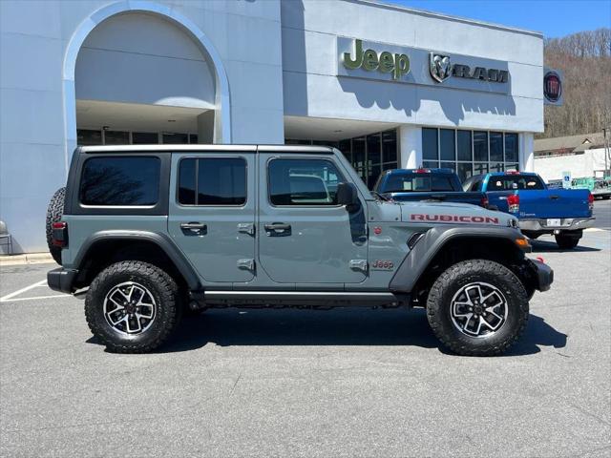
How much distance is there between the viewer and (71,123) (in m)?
14.2

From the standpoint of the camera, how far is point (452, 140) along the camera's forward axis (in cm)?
2333

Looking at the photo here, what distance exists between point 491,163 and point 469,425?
2296cm

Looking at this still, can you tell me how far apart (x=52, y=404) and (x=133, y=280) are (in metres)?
1.36

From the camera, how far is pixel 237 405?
12.7ft

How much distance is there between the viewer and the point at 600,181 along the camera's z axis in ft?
151

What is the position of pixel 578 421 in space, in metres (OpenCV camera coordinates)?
(1.85, 1.30, 3.54)

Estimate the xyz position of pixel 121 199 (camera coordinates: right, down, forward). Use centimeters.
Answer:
(-179, -28, 509)

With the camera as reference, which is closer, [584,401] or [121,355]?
[584,401]

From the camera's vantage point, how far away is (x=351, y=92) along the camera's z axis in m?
19.8

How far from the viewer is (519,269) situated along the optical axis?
511cm

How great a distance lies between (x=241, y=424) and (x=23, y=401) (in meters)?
1.77

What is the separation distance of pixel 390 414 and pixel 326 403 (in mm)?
485

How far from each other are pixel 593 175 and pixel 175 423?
81.1 m

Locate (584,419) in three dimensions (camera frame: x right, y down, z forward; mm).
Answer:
(1904, 1299, 3568)

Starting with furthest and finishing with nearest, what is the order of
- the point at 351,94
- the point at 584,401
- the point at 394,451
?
1. the point at 351,94
2. the point at 584,401
3. the point at 394,451

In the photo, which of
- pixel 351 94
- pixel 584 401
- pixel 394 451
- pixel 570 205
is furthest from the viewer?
pixel 351 94

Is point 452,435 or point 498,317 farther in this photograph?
point 498,317

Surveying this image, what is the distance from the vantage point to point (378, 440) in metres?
3.30

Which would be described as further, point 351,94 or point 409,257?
point 351,94

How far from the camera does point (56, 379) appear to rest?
175 inches

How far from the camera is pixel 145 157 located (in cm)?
513

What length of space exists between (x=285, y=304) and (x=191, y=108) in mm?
12982
